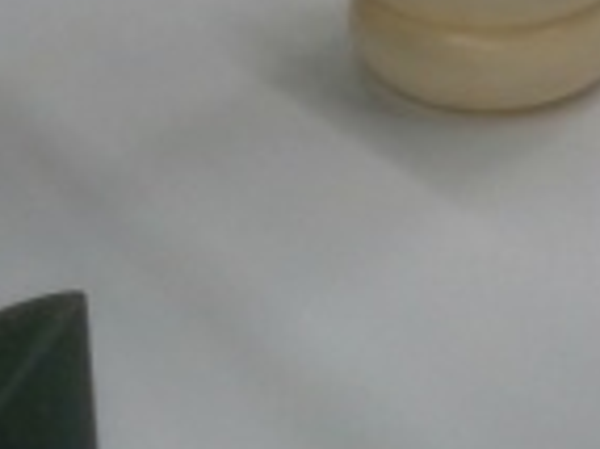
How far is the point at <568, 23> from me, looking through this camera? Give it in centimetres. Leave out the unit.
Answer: 29
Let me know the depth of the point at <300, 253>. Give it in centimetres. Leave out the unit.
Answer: 28
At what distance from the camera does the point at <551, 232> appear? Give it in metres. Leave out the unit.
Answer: 0.27
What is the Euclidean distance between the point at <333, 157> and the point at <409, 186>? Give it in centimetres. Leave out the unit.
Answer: 3
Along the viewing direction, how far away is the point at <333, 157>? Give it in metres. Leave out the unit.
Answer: 0.31
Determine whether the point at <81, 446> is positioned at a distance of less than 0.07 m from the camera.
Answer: no
